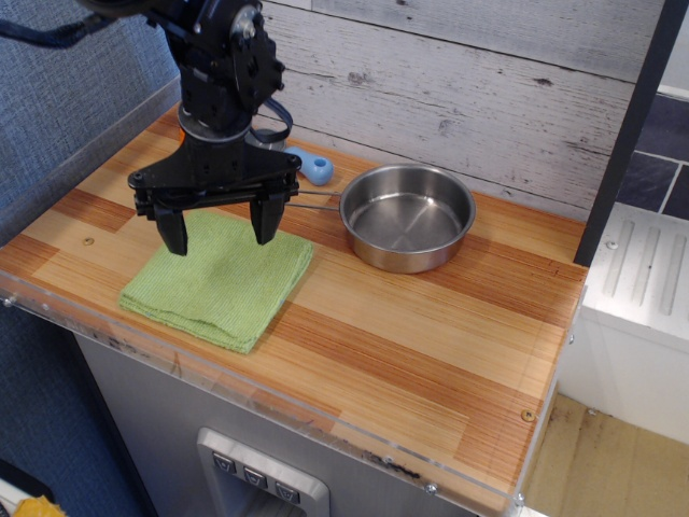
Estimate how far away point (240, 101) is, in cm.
34.1
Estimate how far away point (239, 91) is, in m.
0.323
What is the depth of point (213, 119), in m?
0.342
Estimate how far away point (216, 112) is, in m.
0.337
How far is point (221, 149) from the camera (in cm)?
36.3
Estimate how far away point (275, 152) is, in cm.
40.6
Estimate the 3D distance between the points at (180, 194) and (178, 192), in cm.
0.2
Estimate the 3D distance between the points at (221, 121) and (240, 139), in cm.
1.7
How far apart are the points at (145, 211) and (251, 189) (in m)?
0.065
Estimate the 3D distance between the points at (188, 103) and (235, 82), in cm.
3.2
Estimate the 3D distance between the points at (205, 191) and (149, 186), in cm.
3.8
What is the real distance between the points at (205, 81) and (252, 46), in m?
0.032
